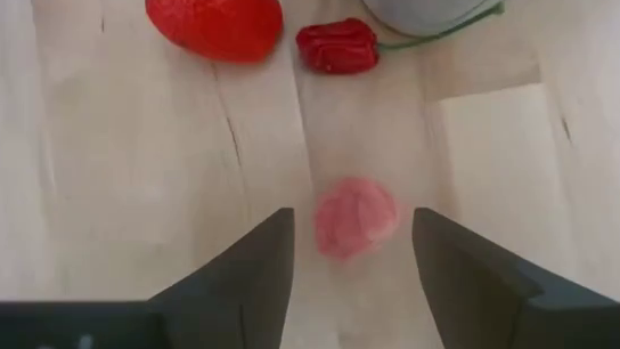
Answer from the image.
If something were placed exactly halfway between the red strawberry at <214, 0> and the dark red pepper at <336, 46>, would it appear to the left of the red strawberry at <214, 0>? no
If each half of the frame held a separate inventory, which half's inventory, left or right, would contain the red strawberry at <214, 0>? left
